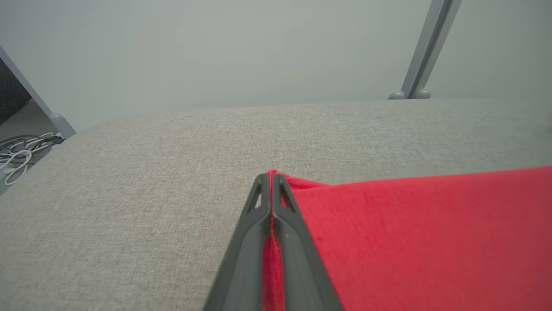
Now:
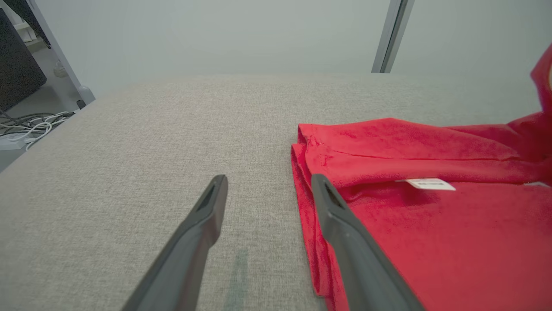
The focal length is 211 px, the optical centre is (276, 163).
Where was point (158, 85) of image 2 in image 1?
[117, 142]
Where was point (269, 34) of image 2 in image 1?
[274, 43]
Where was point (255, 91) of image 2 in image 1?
[262, 162]
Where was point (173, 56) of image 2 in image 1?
[155, 75]
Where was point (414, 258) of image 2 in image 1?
out of view
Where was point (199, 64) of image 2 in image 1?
[188, 82]
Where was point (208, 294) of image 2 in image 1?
out of view
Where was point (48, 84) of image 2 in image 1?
[34, 100]
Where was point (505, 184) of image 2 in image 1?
out of view
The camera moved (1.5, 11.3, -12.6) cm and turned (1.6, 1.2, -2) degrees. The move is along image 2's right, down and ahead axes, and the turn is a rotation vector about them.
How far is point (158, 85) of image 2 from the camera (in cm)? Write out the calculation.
Same point in image 1: (117, 142)
Lens distortion: small
Corrected for the turn = (117, 142) rotated by (-1.6, -1.2, 2) degrees = (111, 142)
Disparity in y = 142 − 85 = 57 px
Pixels from centre = 142 − 163 = -21 px
Depth = (focal length × move down − pixels from centre × move ahead) ÷ disparity = (211 × 11.3 − (-21) × (-12.6)) ÷ 57 = (2384.3 − 264.6) ÷ 57 = 2119.7 ÷ 57 = 37.2 cm
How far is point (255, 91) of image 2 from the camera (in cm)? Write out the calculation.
Same point in image 1: (262, 162)
Lens distortion: small
Corrected for the turn = (262, 162) rotated by (-1.6, -1.2, 2) degrees = (257, 167)
Disparity in y = 167 − 91 = 76 px
Pixels from centre = 167 − 163 = 4 px
Depth = (focal length × move down − pixels from centre × move ahead) ÷ disparity = (211 × 11.3 − 4 × (-12.6)) ÷ 76 = (2384.3 − (-50.4)) ÷ 76 = 2434.7 ÷ 76 = 32.0 cm
